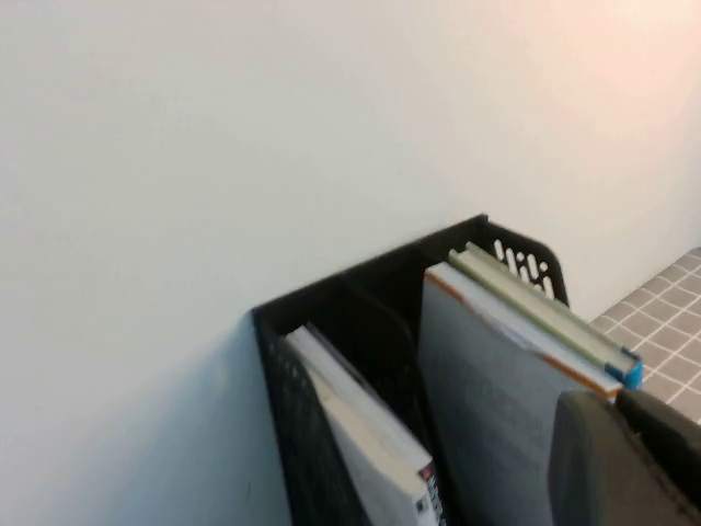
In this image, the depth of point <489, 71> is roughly 22.8 inches.
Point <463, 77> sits 22.0 inches from the camera.
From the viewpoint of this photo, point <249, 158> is 17.6 inches away.
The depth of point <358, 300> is 19.9 inches.
